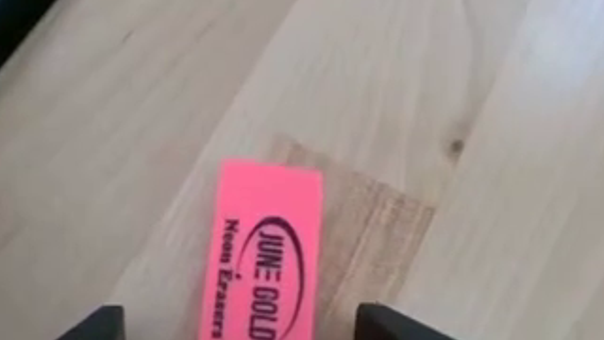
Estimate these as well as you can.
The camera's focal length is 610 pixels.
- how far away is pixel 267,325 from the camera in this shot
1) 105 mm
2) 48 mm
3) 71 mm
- 1
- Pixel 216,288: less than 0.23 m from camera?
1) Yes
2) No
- 1
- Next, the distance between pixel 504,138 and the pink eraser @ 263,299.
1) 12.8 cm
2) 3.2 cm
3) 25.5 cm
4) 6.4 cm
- 4
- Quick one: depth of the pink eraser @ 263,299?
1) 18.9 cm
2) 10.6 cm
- 2
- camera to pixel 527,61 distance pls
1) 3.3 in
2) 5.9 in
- 2
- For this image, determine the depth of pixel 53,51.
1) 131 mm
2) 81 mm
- 1
